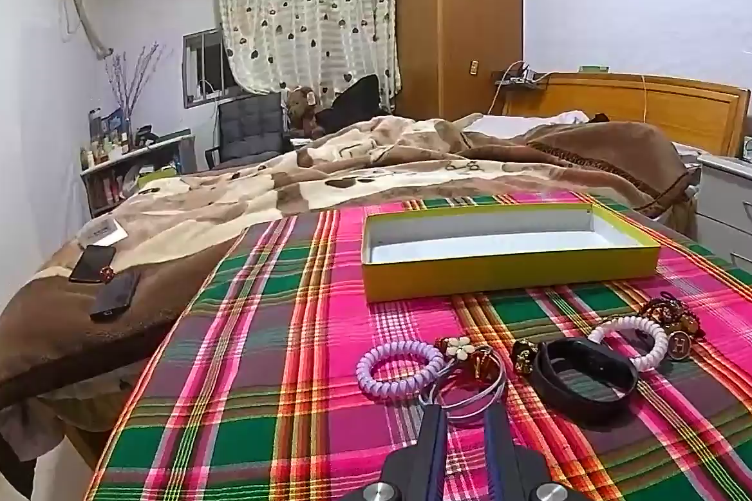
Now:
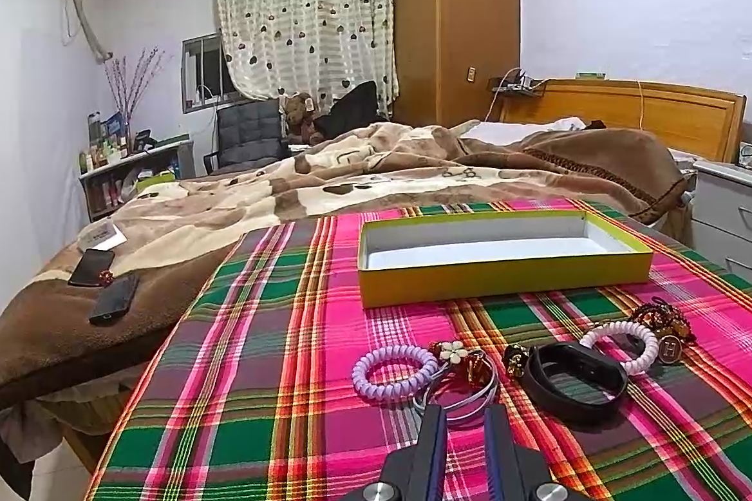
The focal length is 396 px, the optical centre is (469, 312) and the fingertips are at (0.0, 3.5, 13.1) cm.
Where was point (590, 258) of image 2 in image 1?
[597, 252]
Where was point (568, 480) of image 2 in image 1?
[578, 480]
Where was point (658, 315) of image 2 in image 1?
[666, 310]
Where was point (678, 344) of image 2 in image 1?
[687, 340]
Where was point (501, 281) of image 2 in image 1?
[507, 275]
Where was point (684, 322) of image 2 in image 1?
[693, 318]
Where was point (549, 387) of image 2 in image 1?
[558, 384]
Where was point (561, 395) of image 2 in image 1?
[570, 392]
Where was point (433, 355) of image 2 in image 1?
[439, 351]
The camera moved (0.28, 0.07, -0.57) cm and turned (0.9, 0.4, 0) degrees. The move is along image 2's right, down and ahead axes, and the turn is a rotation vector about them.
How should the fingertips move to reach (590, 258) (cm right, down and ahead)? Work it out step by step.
Same point in image 1: (597, 252)
Lens distortion: small
Corrected for the turn = (597, 252) rotated by (-0.9, -0.4, 0) degrees = (594, 258)
Parallax in x = 594 − 590 = 4 px, too small to triangulate
Depth ≈ 34.7 cm
Right of the camera ≈ 11.1 cm
Down from the camera ≈ -5.0 cm
From the fingertips = (right, down, depth) − fingertips = (11.1, -5.0, 34.7) − (0.0, 3.5, 13.1) = (11.1, -8.5, 21.6) cm
Between the fingers? no
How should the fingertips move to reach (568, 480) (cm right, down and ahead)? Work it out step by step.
Same point in image 1: (578, 480)
Lens distortion: too large to triangulate
Depth ≈ 17.5 cm
Right of the camera ≈ 4.8 cm
Down from the camera ≈ 8.1 cm
From the fingertips = (right, down, depth) − fingertips = (4.8, 8.1, 17.5) − (0.0, 3.5, 13.1) = (4.8, 4.6, 4.4) cm
Between the fingers? no
